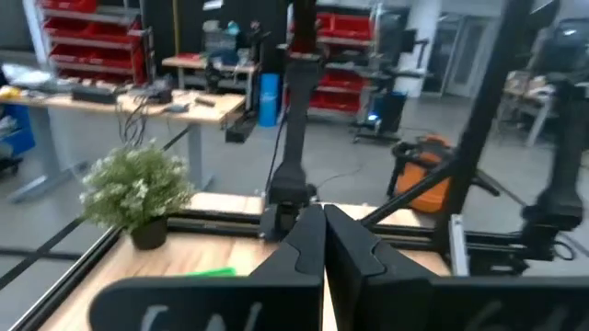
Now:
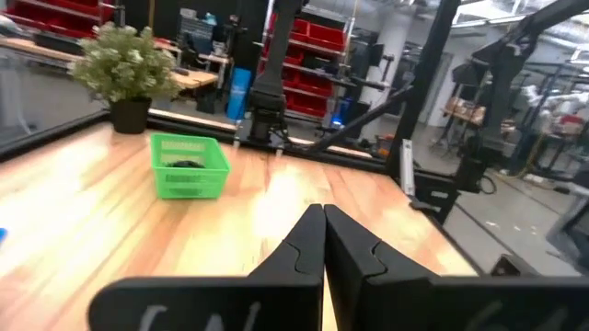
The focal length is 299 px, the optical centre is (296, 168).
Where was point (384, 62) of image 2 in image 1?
[418, 47]
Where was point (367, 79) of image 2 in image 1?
[401, 69]
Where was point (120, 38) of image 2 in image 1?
[123, 170]
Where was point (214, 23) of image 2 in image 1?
[237, 31]
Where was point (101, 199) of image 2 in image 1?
out of view
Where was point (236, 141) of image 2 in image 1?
[261, 238]
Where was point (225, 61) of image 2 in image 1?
[252, 69]
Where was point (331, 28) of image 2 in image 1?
[357, 16]
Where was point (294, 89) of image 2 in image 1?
[325, 87]
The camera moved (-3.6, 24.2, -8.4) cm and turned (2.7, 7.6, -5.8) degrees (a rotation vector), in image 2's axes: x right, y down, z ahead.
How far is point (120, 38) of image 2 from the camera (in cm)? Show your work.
Same point in image 1: (123, 170)
Lens distortion: small
With the camera's turn undone = (123, 170) rotated by (-2.7, -7.6, 5.8) degrees = (65, 164)
Parallax in y = 164 − 38 = 126 px
Pixels from centre = 164 − 168 = -4 px
Depth = (focal length × move down − pixels from centre × move ahead) ÷ parallax = (299 × 24.2 − (-4) × (-8.4)) ÷ 126 = (7235.8 − 33.6) ÷ 126 = 7202.2 ÷ 126 = 57.2 cm
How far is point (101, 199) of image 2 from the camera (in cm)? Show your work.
Same point in image 1: out of view, so can't triangulate
Depth by eye ≈ 40.8 cm
